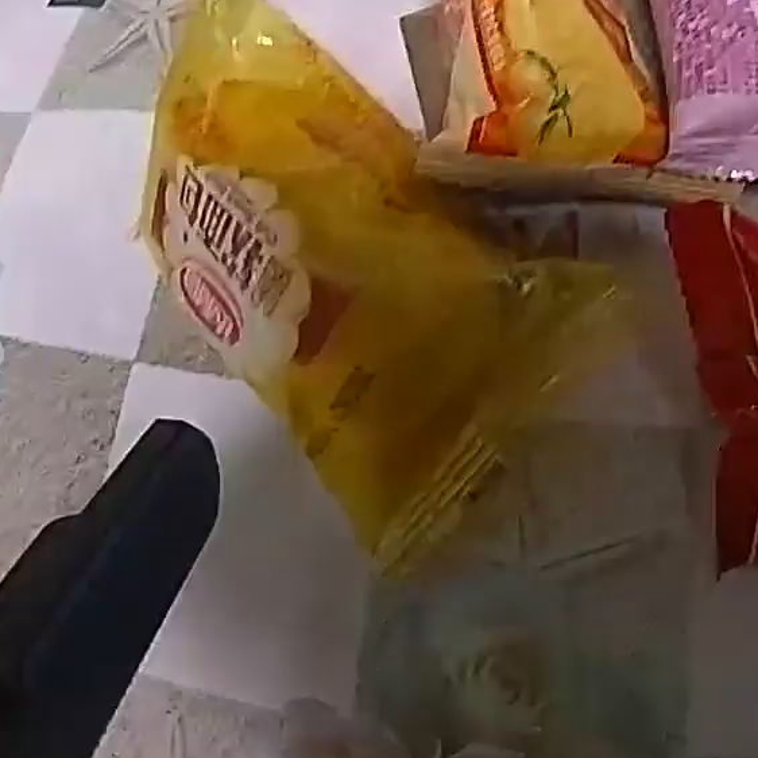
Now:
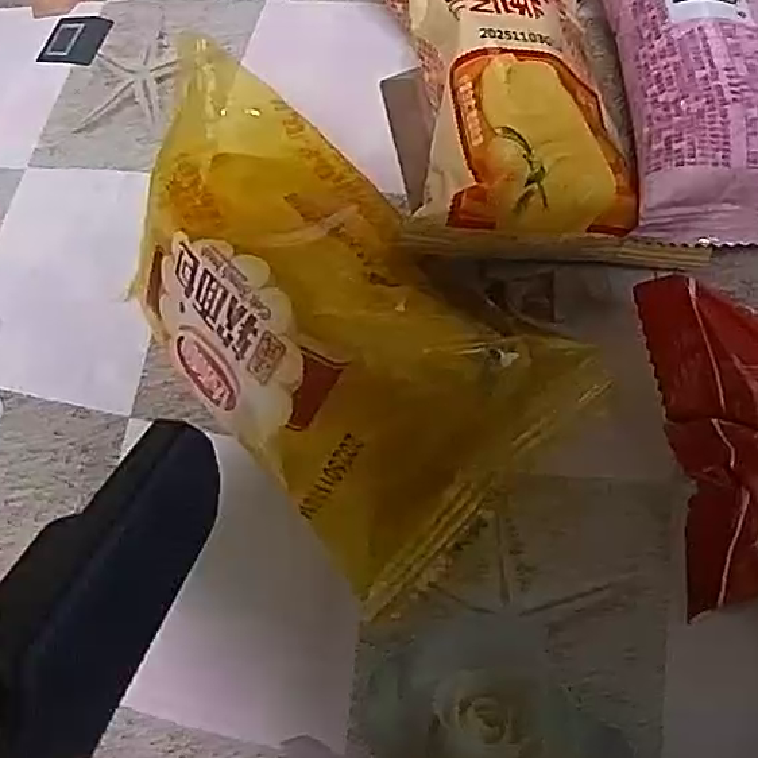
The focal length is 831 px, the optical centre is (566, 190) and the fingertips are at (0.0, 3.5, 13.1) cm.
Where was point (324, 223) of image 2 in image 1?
[337, 148]
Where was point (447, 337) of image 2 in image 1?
[463, 264]
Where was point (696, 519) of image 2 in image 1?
[727, 467]
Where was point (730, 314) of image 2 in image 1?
out of view
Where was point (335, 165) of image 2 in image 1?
[349, 91]
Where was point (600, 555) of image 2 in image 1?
[625, 505]
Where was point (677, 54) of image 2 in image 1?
out of view
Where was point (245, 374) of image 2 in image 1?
[249, 305]
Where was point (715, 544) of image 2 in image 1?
[747, 494]
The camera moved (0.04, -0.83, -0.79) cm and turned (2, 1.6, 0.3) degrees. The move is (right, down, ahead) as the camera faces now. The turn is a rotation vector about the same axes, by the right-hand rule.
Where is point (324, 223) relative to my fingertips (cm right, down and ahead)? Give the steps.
Match in image 1: (337, 148)
Lens distortion: small
Corrected for the turn = (337, 148) rotated by (-2, -1.6, -0.3) degrees = (312, 178)
Shift in y = 178 - 223 = -45 px
Pixels from centre = 178 - 190 = -12 px
Depth = (focal length × move down - pixels from centre × move ahead) / shift = (831 × (-0.83) - (-12) × (-0.79)) / (-45) = (-689.73 - 9.48) / (-45) = -699.21 / (-45) = 15.5 cm
Right of the camera ≈ -4.7 cm
Down from the camera ≈ 0.6 cm
From the fingertips = (right, down, depth) - fingertips = (-4.7, 0.6, 15.5) - (0.0, 3.5, 13.1) = (-4.7, -2.9, 2.4) cm
Between the fingers? no
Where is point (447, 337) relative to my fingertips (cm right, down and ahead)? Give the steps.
Match in image 1: (463, 264)
Lens distortion: small
Corrected for the turn = (463, 264) rotated by (-2, -1.6, -0.3) degrees = (439, 294)
Shift in y = 294 - 337 = -43 px
Pixels from centre = 294 - 190 = 104 px
Depth = (focal length × move down - pixels from centre × move ahead) / shift = (831 × (-0.83) - 104 × (-0.79)) / (-43) = (-689.73 - (-82.16)) / (-43) = -607.57 / (-43) = 14.1 cm
Right of the camera = (x - centre x) × depth / focal length = (447 - 566) × 14.1 / 831 = -2.0 cm
Down from the camera = (y - centre y) × depth / focal length = (337 - 190) × 14.1 / 831 = 2.5 cm
From the fingertips = (right, down, depth) - fingertips = (-2.0, 2.5, 14.1) - (0.0, 3.5, 13.1) = (-2.0, -1.0, 1.0) cm
Between the fingers? maybe
